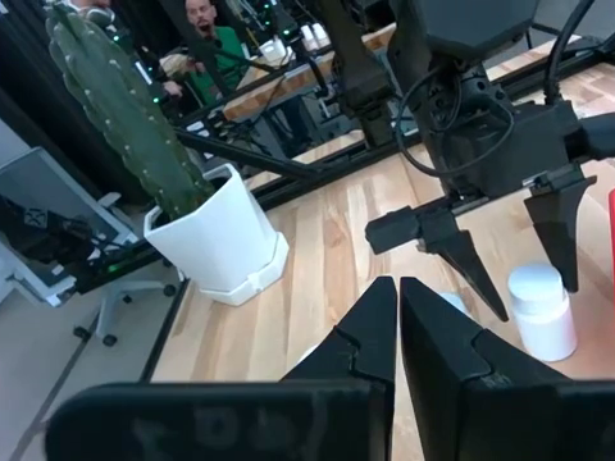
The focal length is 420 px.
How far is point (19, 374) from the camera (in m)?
2.489
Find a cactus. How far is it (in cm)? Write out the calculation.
Position in the image: (106, 87)
Edges: (96, 126), (146, 89)
Size in the image = √((146 − 96)² + (126 − 89)²) = 62 px
Physical size ≈ 6.5 cm
Distance = focal length × physical size ÷ size in the image = 420 × 6.5 ÷ 62 = 44.0 cm
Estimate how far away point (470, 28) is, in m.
0.201
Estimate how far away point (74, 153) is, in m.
3.244
